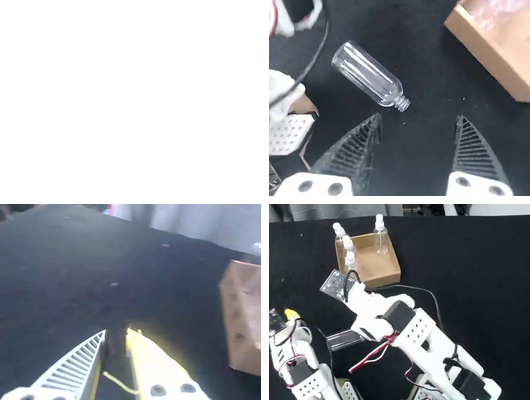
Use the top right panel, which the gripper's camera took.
The camera sees the bare bottle seen at column 369, row 78 at a depth of 9.7 inches.
The photo places the spot at pixel column 471, row 47 at a depth of 9.9 inches.
The depth of the spot at pixel column 335, row 27 is 10.1 inches.
Between the spot at pixel column 488, row 43 and the spot at pixel column 475, row 81, the one that comes first in depth is the spot at pixel column 488, row 43.
In camera coordinates, the spot at pixel column 481, row 51 has a depth of 9.5 inches.
Going straight from the bare bottle seen at column 369, row 78 to the spot at pixel column 524, row 11 covers 9.5 inches.
The estimated depth of the spot at pixel column 524, row 11 from the camera is 10.4 inches.
